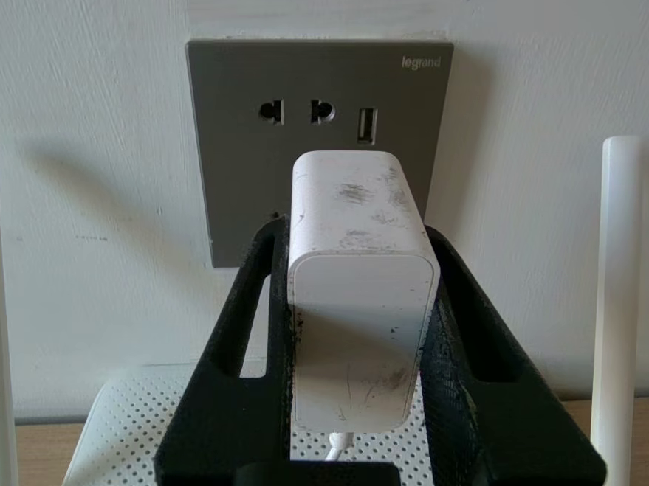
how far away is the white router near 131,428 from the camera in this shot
Estimated at 21.1 cm.
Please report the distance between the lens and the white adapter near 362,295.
About 9.5 cm from the camera.
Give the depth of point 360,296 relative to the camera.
It's roughly 9.5 cm from the lens.
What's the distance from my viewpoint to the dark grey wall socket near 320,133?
Depth: 17.2 cm.
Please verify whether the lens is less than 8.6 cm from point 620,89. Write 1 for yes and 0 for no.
0
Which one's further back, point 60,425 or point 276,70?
That would be point 60,425.
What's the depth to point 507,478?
Maybe 6.3 cm.
